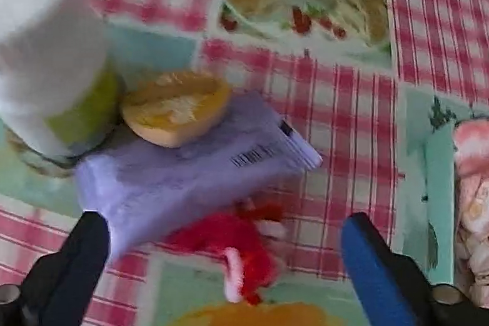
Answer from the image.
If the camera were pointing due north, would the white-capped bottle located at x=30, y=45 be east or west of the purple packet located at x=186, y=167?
west

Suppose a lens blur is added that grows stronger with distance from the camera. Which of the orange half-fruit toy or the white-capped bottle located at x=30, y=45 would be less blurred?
the white-capped bottle

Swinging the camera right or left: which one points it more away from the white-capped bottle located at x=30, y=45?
right

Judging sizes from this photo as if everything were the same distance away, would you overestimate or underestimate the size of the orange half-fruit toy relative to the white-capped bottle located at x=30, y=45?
underestimate

